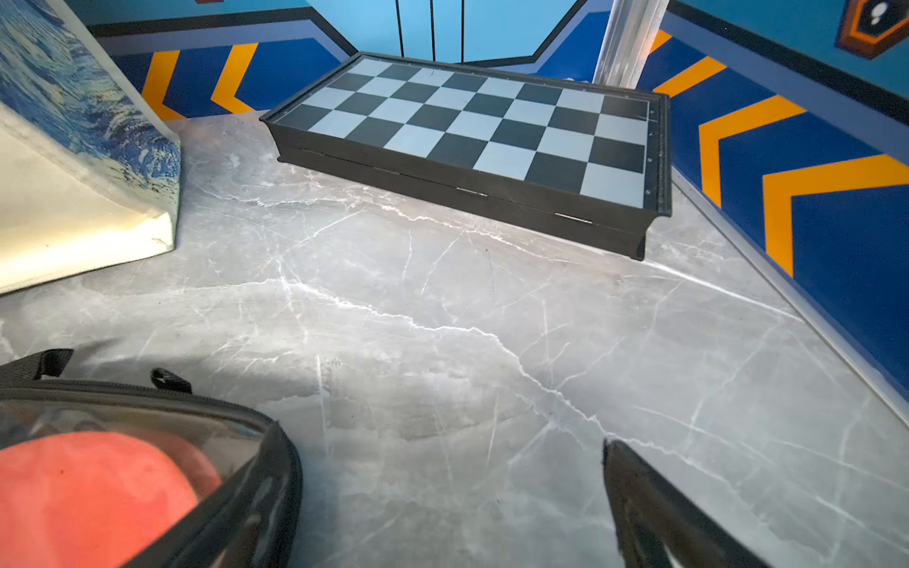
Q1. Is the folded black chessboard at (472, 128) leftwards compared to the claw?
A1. No.

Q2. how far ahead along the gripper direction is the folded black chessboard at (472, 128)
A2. 211 millimeters.

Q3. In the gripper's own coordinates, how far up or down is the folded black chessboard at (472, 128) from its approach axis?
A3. Up 75 millimeters.

